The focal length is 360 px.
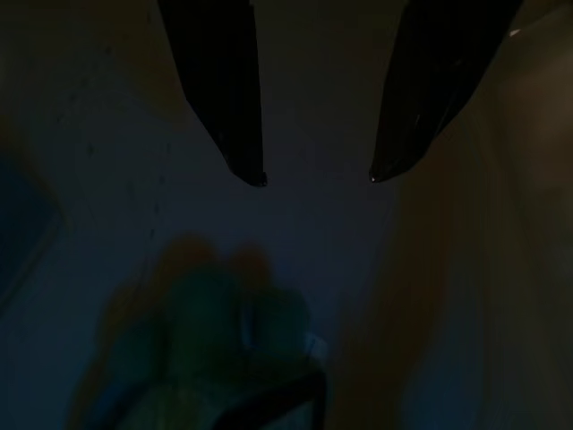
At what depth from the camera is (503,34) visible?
0.062 meters

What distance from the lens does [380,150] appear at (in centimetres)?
9.5
